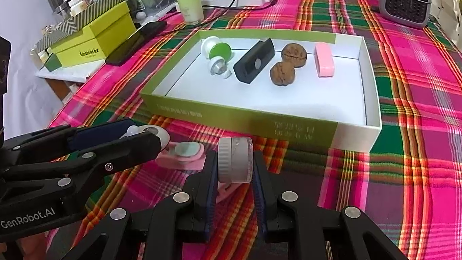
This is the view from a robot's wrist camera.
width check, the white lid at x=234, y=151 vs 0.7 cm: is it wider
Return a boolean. true
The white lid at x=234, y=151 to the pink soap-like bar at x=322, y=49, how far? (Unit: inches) about 7 in
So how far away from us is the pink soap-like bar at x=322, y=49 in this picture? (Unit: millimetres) about 225 mm
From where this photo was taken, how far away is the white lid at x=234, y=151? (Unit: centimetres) about 11 cm
